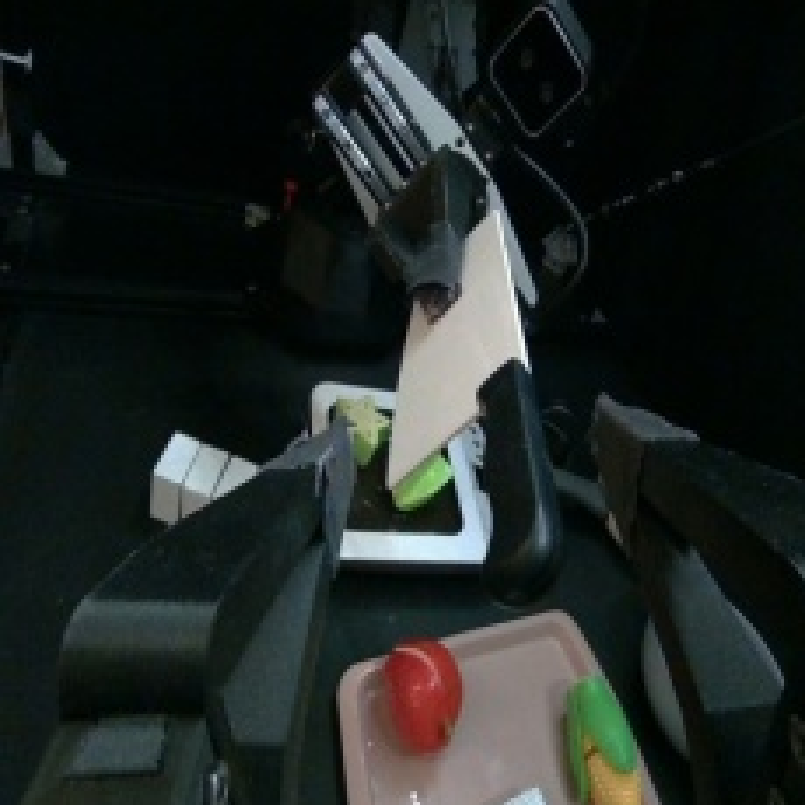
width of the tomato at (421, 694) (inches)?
approx. 1.8 in

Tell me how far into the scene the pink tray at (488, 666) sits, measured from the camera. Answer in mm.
approx. 413 mm

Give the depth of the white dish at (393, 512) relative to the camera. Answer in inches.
approx. 16.6 in

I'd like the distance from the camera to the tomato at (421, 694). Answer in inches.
approx. 13.3 in

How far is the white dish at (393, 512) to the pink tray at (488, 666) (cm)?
approx. 11.2 cm

